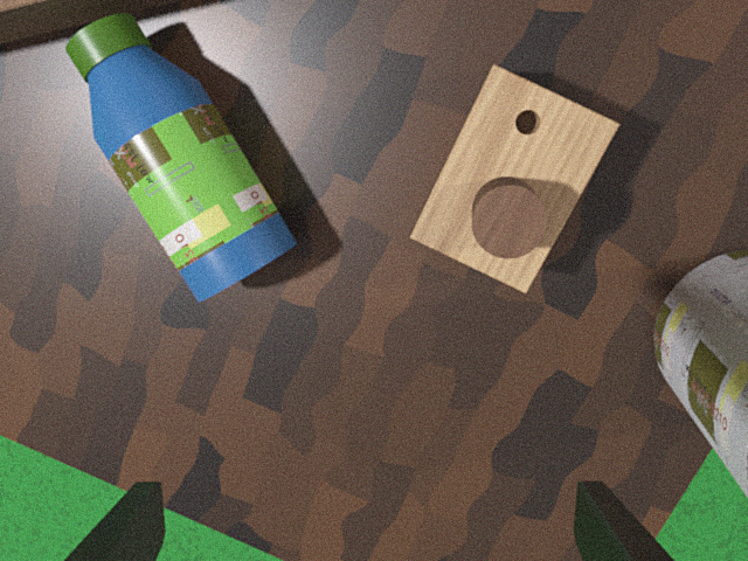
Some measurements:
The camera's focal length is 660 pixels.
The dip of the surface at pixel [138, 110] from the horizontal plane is 17°.
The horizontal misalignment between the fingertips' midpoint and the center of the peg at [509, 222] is 3.3 cm.
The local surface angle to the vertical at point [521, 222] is 90°.
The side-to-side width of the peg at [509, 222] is 2.4 cm.
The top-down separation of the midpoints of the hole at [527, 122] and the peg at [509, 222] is 3.1 cm.
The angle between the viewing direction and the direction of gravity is 17°.
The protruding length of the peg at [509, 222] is 2.7 cm.
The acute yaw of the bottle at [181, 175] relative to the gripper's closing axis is 59°.
